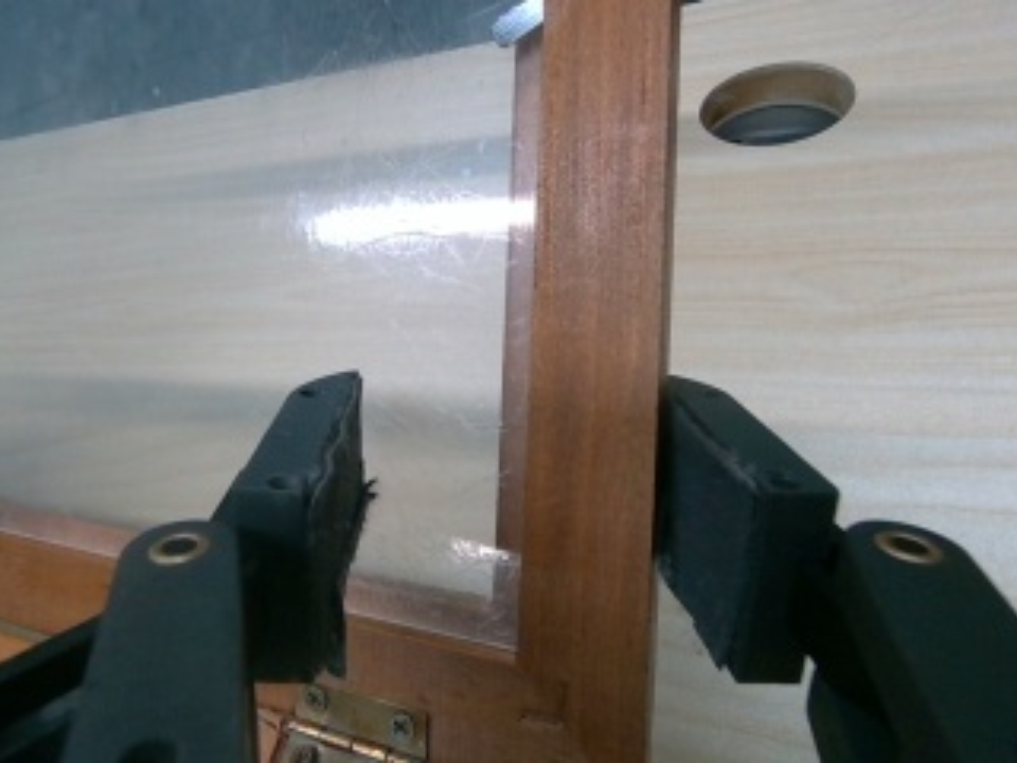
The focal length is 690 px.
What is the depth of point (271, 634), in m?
0.076
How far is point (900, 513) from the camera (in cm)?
14.9
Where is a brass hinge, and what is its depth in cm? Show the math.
Position in the image: (344, 729)
Opposite edges: (284, 723), (427, 723)
Apparent size = 427 - 284 = 143 px
Real size: about 1.9 cm
Depth = focal length * real size / apparent size = 690 * 1.9 / 143 = 9.2 cm
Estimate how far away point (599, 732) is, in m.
0.082
